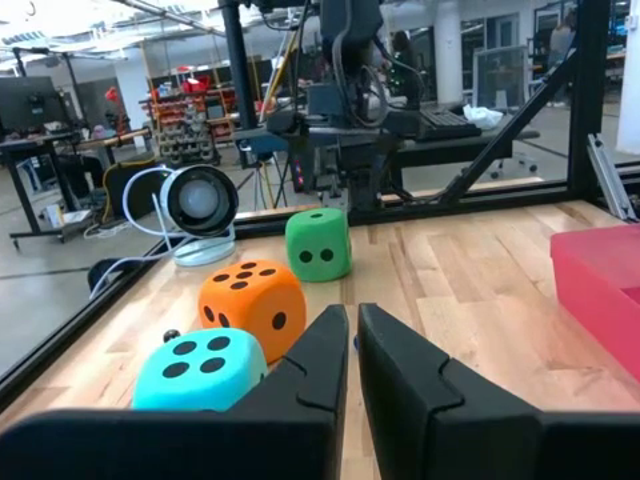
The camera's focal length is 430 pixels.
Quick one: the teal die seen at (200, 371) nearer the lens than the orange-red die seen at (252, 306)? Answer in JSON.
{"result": true}

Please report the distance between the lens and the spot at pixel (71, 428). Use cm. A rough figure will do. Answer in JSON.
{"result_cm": 3}

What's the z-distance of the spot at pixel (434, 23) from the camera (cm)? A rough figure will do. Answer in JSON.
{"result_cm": 379}

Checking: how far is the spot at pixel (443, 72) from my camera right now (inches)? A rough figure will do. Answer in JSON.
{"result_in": 154}

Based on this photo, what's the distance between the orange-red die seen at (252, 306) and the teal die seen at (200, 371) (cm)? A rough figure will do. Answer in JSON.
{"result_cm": 11}

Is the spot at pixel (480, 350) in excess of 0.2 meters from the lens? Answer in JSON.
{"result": true}

